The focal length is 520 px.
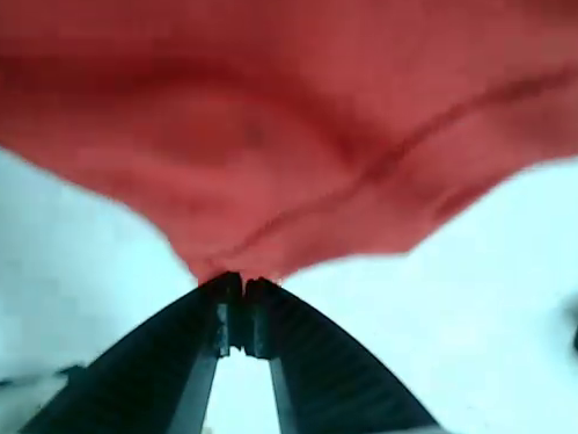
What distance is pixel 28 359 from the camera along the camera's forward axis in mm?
229

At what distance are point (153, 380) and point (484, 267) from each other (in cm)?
13.7

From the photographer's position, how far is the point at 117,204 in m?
0.188

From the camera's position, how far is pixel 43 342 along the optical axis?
0.224 m

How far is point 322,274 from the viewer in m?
0.198

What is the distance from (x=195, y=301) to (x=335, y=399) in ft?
0.156

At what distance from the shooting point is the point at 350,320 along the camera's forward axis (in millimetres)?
208

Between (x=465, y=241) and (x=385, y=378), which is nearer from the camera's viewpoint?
(x=385, y=378)

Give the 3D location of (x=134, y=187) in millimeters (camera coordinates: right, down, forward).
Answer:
(-52, -10, 175)

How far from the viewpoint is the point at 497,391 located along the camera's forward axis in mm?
221

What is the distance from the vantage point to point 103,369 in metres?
0.098

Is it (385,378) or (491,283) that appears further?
(491,283)

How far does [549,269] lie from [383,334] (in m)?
0.065

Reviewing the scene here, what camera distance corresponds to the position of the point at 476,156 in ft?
0.547

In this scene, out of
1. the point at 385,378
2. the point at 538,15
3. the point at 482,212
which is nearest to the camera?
the point at 385,378

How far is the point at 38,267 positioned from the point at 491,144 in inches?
6.78

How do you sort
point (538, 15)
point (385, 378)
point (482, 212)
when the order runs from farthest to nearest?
point (482, 212) → point (538, 15) → point (385, 378)

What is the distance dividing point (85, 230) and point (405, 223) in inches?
4.64

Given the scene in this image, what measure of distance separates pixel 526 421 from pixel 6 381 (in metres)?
0.233

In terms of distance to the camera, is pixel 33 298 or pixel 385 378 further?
pixel 33 298

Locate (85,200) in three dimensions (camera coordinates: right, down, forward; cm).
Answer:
(-7.4, -0.6, 18.9)

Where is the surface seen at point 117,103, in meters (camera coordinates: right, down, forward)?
(-0.054, -0.036, 0.165)

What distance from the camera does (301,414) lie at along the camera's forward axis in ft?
0.289
